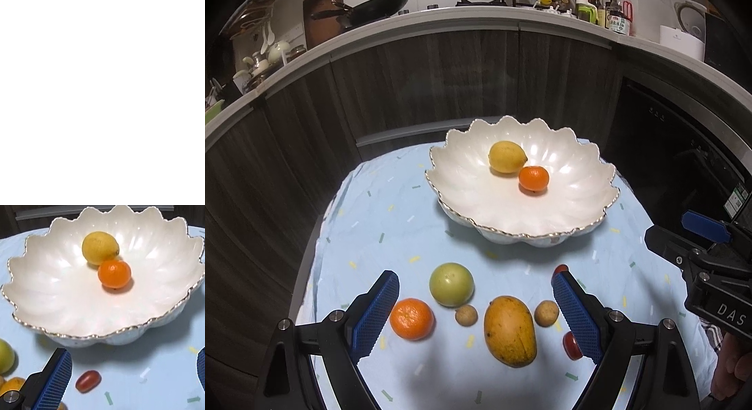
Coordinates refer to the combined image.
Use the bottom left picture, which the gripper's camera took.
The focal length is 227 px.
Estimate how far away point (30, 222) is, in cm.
77.0
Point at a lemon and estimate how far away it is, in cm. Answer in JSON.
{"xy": [100, 247], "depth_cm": 33.5}
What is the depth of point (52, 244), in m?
0.38
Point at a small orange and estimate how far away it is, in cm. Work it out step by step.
Position in the image: (115, 275)
Edges: (97, 274), (131, 274)
Size in pixels = 131 − 97 = 34 px
True size ≈ 4.7 cm
Distance from the camera = focal length × true size / size in pixels = 227 × 4.7 / 34 = 31.4 cm
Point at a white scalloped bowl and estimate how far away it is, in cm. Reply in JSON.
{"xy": [42, 284], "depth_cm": 33.7}
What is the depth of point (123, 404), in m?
0.22
